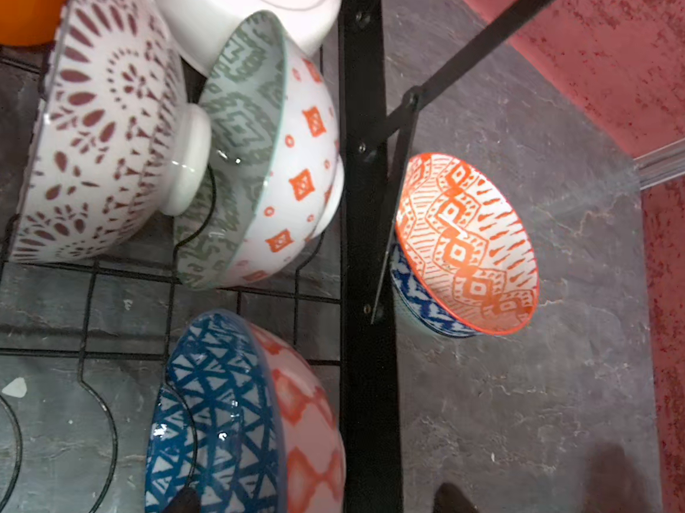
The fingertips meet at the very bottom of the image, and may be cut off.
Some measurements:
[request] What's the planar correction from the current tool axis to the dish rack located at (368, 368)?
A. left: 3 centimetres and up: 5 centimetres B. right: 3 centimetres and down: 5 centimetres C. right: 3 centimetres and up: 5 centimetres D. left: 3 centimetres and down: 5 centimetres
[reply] B.
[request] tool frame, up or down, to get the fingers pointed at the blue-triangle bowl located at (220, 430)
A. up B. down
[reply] B.
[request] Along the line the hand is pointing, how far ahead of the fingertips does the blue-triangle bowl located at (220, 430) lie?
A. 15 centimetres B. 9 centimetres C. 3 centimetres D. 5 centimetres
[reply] B.
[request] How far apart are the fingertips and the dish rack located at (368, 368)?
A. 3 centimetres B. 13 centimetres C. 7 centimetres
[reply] B.
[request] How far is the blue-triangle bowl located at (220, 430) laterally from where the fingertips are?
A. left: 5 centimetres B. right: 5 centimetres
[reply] A.
